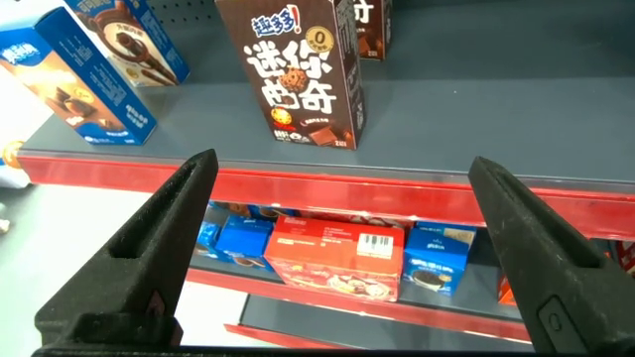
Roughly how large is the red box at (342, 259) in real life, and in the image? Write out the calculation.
Actual size ≈ 23.7 cm
Edge pixels: (266, 251), (402, 266)
Size in the image = √((402 − 266)² + (266 − 251)²) = 137 px
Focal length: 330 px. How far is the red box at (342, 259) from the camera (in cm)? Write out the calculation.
Distance from the camera = focal length × actual size ÷ size in the image = 330 × 23.7 ÷ 137 = 57.1 cm
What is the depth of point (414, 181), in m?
0.288
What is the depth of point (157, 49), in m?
0.413
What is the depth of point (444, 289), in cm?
60.5
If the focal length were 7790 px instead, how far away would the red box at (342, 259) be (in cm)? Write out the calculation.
Distance from the camera = focal length × actual size ÷ size in the image = 7790 × 23.7 ÷ 137 = 1347.6 cm
